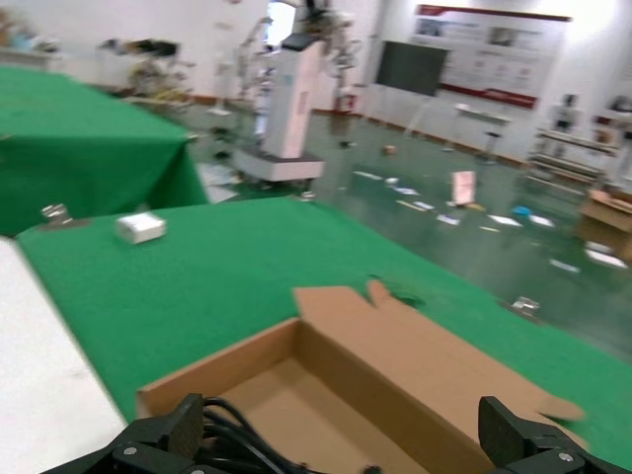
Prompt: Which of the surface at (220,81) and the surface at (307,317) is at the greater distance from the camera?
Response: The surface at (220,81).

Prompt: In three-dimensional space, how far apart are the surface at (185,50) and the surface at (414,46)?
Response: 3.48 m.

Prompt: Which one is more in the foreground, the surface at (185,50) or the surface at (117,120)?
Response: The surface at (117,120).

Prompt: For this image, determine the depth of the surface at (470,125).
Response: 6.21 m.

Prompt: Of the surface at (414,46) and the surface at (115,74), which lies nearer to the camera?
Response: The surface at (115,74).

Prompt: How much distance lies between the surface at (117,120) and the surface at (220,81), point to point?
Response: 4.77 m.

